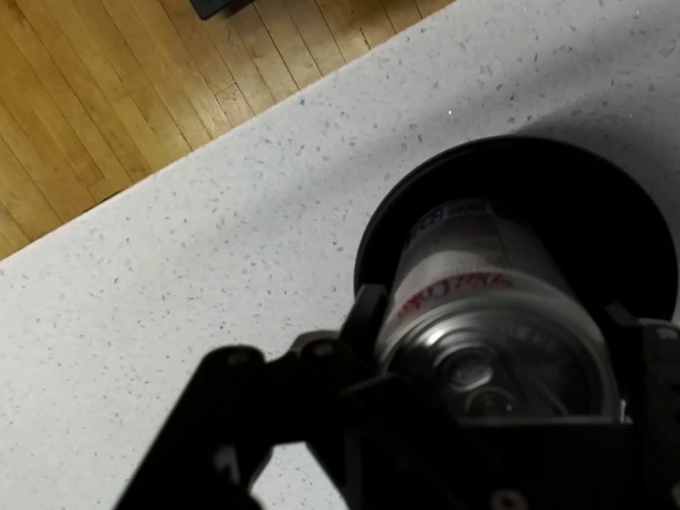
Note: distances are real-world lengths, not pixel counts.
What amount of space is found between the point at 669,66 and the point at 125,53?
1.21 meters

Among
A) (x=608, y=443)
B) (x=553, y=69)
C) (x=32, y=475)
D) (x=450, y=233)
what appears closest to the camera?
(x=608, y=443)

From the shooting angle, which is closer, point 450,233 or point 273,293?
point 450,233

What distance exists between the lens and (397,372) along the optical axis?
0.12m

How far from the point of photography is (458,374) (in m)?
0.12

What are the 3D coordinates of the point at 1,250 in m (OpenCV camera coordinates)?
(-0.891, -0.012, 1.449)

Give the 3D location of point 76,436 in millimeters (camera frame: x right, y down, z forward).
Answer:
(-167, 116, 346)

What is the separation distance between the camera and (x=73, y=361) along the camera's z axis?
0.33 metres

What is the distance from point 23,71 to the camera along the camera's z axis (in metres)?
1.25

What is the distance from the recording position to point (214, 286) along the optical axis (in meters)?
0.29

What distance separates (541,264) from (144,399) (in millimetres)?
270

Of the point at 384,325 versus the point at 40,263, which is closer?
the point at 384,325

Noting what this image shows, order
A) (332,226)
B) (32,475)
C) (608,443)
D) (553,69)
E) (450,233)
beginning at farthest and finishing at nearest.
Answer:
(32,475)
(332,226)
(553,69)
(450,233)
(608,443)

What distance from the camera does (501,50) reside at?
22.5cm

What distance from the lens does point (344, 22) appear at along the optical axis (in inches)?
42.00

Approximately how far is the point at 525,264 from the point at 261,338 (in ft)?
0.64

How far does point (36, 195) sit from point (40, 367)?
120.5cm

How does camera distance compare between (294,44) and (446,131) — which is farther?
(294,44)

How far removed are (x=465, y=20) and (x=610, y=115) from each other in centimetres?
7.7

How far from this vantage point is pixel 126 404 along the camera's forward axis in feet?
1.08

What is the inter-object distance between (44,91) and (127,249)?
1182 millimetres

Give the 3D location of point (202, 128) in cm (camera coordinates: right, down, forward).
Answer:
(-31.4, -29.0, 122.0)

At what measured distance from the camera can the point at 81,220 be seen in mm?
296
